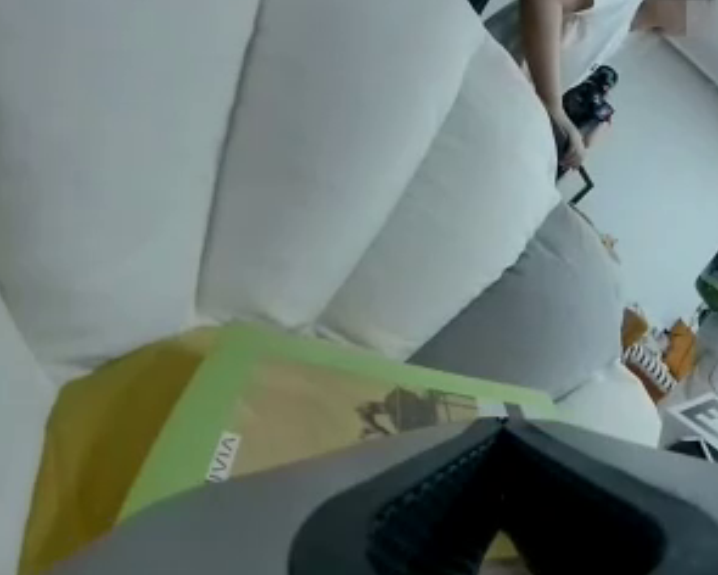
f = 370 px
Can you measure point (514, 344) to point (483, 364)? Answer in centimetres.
The distance is about 4.2 cm.
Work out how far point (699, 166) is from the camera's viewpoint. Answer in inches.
That's 83.7 in.
